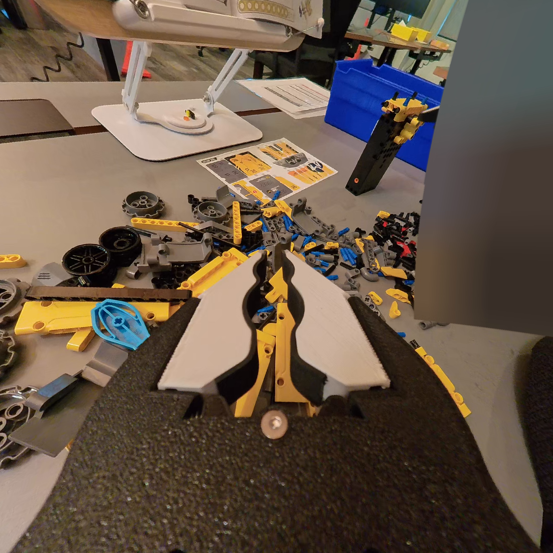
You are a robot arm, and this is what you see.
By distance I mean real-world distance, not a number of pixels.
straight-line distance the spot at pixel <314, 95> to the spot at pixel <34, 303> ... 29.7 in.
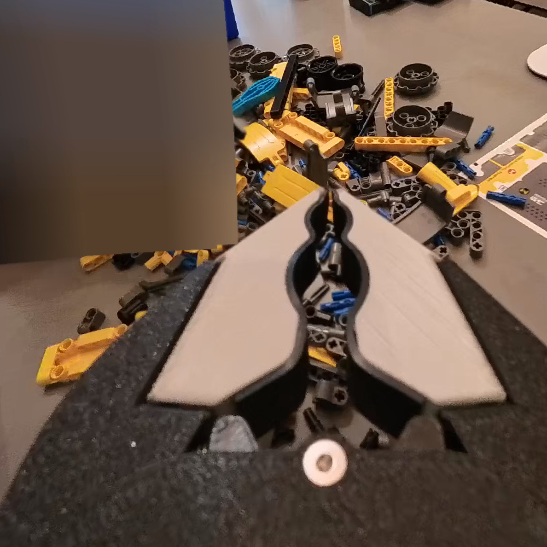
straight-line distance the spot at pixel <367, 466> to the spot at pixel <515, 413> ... 1.1 in.
